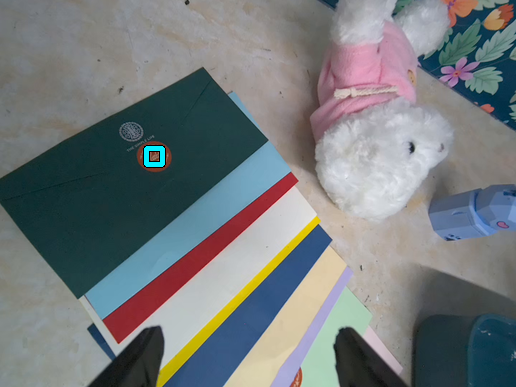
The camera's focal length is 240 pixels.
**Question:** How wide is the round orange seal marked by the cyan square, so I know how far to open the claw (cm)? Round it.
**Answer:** 3 centimetres.

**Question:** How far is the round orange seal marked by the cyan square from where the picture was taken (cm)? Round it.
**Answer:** 24 centimetres.

